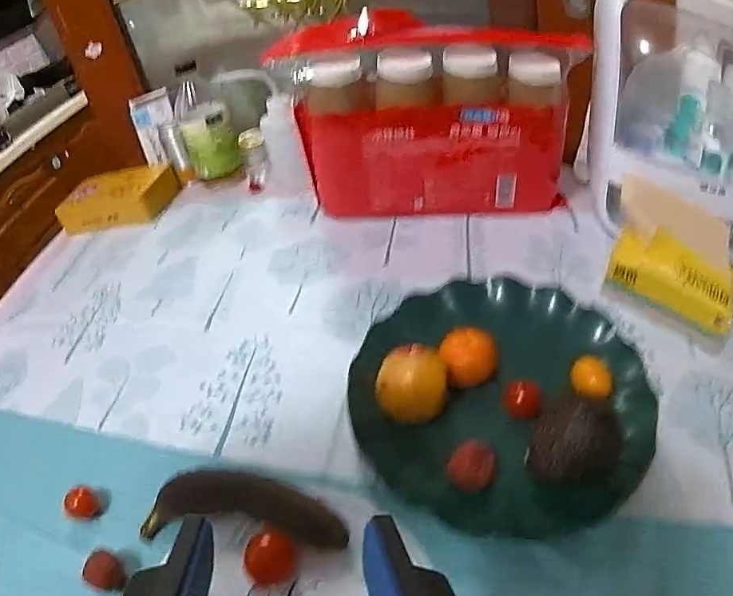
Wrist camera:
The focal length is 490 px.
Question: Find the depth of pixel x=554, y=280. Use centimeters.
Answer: 46.9

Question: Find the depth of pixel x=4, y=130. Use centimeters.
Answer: 123.6

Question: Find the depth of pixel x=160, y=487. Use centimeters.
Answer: 30.8

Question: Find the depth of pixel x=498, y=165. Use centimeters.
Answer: 50.7

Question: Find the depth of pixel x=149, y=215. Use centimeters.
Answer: 64.5

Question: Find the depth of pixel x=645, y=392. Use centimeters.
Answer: 32.9

